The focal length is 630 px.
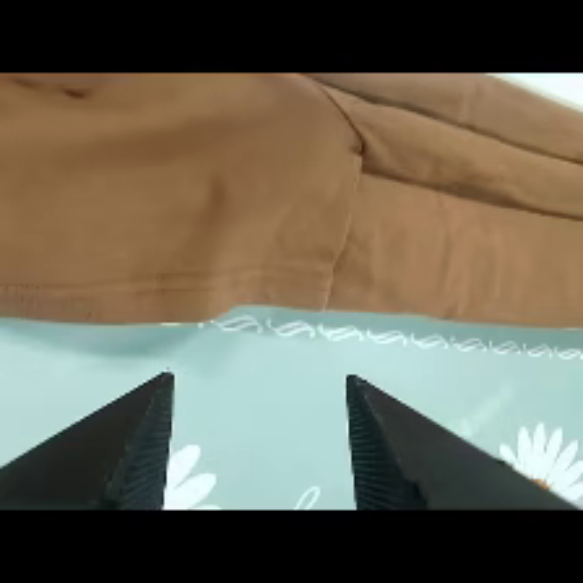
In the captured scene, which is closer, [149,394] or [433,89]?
[149,394]

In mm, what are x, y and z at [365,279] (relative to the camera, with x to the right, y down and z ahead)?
(57, -13, 381)

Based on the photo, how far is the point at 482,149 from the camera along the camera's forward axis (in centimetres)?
40.9

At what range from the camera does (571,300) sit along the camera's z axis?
18.10 inches

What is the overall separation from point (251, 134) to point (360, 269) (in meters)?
0.104

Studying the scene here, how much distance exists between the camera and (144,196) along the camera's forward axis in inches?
12.53

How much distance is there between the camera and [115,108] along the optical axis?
0.307 metres

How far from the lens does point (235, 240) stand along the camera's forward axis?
0.339 m

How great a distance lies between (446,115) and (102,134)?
22.3 centimetres

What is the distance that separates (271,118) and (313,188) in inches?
1.79

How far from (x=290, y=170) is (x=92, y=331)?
14.0cm

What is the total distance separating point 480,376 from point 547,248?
0.106 meters

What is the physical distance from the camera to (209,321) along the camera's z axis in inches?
13.22

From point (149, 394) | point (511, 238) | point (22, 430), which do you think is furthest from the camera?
point (511, 238)

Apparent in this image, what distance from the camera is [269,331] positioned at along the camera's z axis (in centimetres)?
35.3

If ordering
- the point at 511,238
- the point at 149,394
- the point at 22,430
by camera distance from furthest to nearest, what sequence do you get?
the point at 511,238
the point at 22,430
the point at 149,394

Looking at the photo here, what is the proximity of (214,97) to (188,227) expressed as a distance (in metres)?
0.070

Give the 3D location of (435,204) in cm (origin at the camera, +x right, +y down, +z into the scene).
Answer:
(10.7, -6.3, 40.6)

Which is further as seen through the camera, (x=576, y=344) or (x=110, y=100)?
(x=576, y=344)

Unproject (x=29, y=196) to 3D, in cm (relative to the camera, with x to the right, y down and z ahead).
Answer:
(-11.3, -4.9, 29.2)

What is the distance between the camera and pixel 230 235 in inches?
13.28

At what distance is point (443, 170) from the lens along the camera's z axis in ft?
1.313

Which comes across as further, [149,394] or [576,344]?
[576,344]
